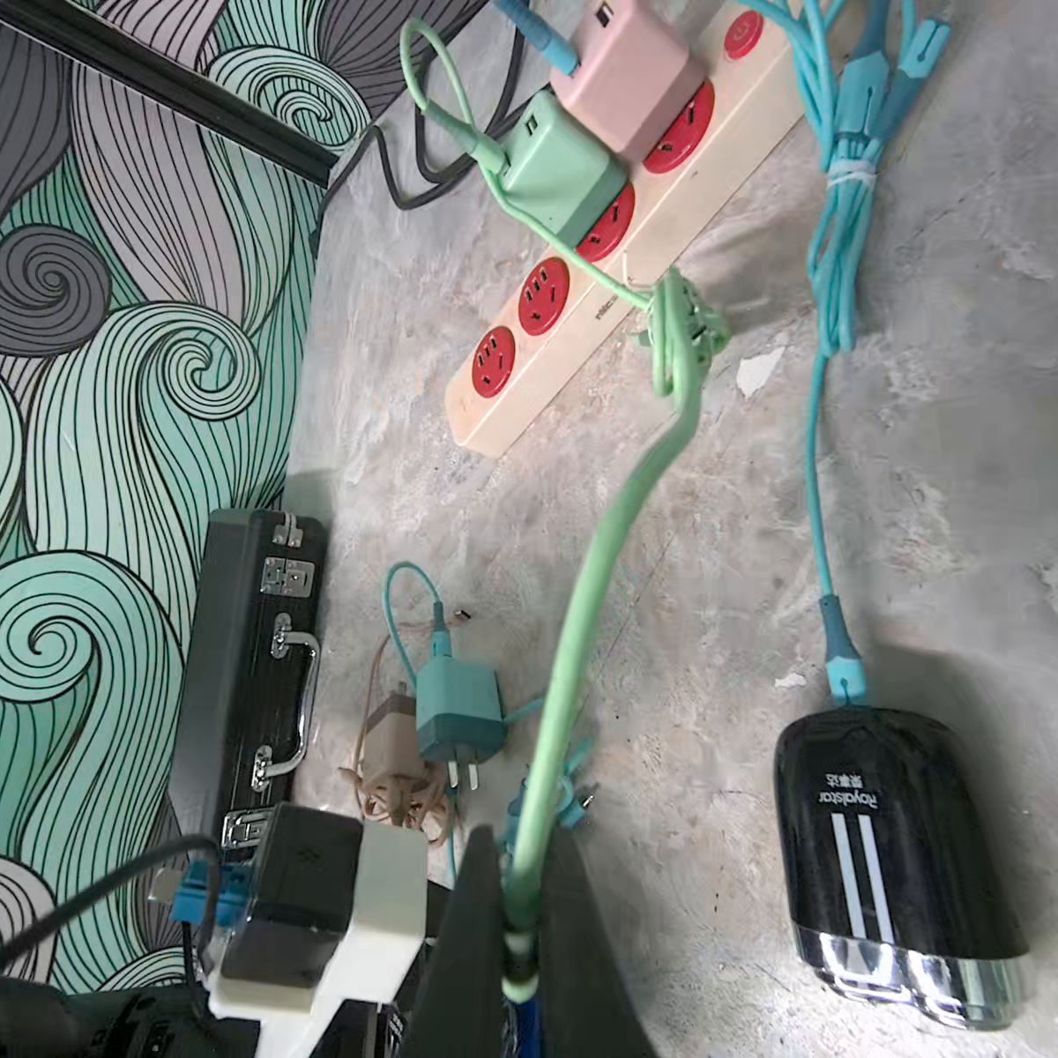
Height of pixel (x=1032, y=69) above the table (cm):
0
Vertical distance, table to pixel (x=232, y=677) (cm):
6
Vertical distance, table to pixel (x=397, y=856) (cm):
12
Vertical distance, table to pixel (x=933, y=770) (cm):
2
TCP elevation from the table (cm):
15
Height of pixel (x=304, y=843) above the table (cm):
15
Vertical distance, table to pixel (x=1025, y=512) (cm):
0
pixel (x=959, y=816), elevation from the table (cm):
2
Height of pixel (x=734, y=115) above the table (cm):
3
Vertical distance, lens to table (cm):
22
